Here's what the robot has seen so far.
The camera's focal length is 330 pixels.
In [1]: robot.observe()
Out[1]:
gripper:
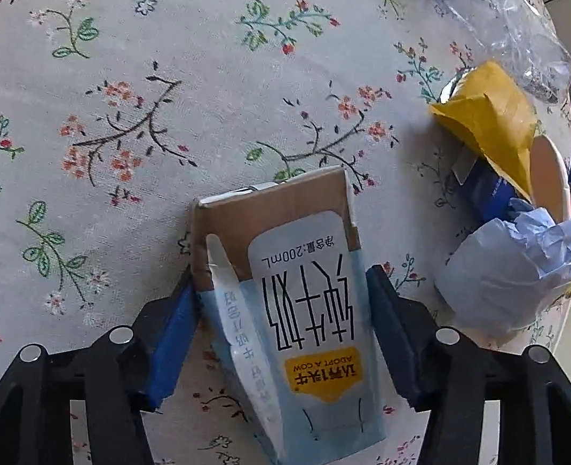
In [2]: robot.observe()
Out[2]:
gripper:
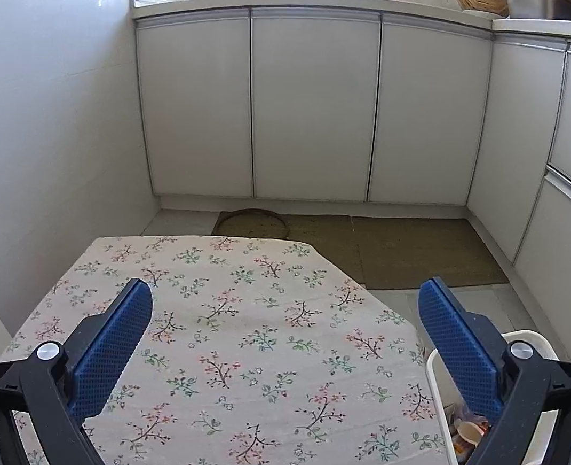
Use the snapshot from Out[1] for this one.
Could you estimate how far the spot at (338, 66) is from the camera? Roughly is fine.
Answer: The range from the camera to the spot at (338, 66) is 14 cm.
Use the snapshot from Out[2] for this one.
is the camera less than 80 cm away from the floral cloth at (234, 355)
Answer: yes
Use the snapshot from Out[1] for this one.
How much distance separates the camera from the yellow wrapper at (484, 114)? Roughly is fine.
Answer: The yellow wrapper at (484, 114) has a depth from the camera of 14 cm.
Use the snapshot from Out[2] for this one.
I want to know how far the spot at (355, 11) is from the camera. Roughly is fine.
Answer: As far as I can tell, the spot at (355, 11) is 79 cm from the camera.
